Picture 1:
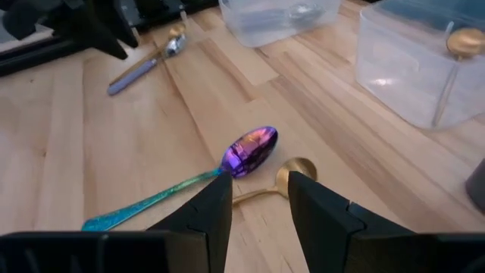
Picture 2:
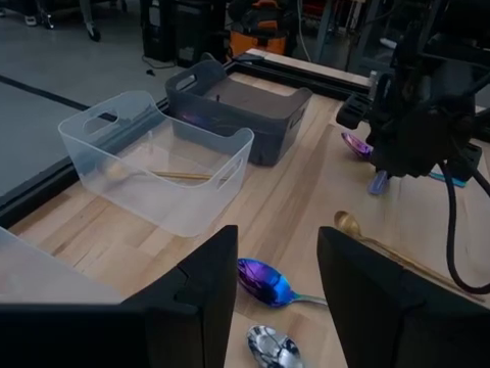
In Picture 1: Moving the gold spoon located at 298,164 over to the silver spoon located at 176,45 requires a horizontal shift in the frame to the left.
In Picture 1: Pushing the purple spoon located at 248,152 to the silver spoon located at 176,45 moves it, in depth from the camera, farther
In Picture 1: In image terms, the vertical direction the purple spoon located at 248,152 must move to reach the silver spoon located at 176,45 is up.
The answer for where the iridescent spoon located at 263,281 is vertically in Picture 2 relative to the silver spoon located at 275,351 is up.
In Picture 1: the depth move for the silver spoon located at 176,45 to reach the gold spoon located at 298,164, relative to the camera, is closer
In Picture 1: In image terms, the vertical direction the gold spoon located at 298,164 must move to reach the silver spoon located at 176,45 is up.
